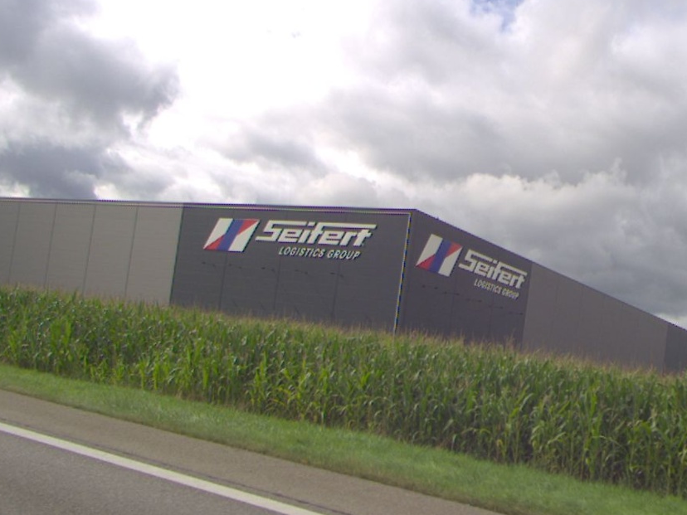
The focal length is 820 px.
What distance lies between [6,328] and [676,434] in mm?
17881

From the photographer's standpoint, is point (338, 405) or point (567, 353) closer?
point (338, 405)

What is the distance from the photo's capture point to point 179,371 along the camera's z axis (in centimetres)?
1872

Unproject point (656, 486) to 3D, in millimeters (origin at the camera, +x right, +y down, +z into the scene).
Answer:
(4726, 3309, 11632)

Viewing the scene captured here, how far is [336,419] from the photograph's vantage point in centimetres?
1572

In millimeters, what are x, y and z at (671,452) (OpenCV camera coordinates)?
(4859, 2752, 11405)

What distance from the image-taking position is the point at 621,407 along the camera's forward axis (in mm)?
12990

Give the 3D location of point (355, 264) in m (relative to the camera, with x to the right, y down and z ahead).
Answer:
(1.26, 0.67, 76.40)

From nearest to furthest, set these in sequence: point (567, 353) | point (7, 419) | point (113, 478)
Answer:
point (113, 478) < point (7, 419) < point (567, 353)

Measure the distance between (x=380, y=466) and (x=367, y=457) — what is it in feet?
2.15

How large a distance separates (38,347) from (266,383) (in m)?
8.08

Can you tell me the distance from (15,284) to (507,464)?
1927 cm

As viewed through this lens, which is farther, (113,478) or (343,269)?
(343,269)

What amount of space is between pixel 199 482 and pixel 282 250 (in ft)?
245

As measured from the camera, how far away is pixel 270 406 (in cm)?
1673

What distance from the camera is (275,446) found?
427 inches

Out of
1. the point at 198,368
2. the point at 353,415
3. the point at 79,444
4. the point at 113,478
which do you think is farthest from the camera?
the point at 198,368

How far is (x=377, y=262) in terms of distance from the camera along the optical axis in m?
75.0

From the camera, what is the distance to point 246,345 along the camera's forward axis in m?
18.4

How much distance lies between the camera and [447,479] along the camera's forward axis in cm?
963

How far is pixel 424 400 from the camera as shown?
47.4ft

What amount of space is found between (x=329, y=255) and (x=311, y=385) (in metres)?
62.3

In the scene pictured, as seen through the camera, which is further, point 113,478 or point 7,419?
point 7,419
